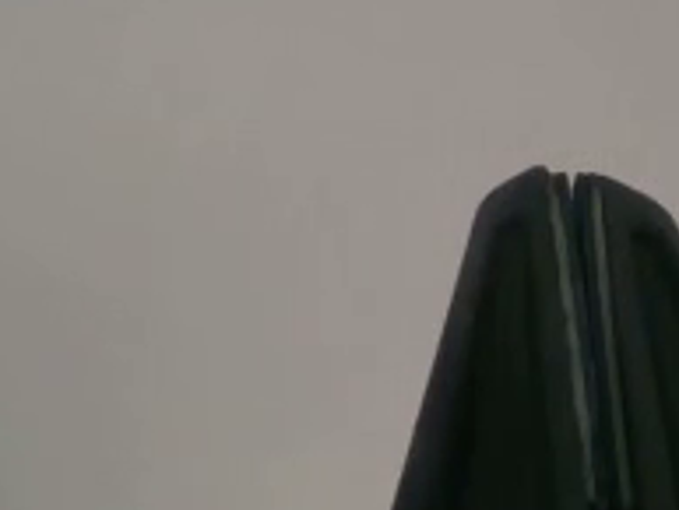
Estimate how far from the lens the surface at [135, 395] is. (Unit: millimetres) 310 millimetres
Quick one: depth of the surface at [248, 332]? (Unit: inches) 12.7 inches
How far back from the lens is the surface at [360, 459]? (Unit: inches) 11.9 inches
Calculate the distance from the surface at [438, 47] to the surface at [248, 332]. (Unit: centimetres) 12.9 centimetres
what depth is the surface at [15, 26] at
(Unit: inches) 15.1 inches
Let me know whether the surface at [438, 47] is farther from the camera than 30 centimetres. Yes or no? yes
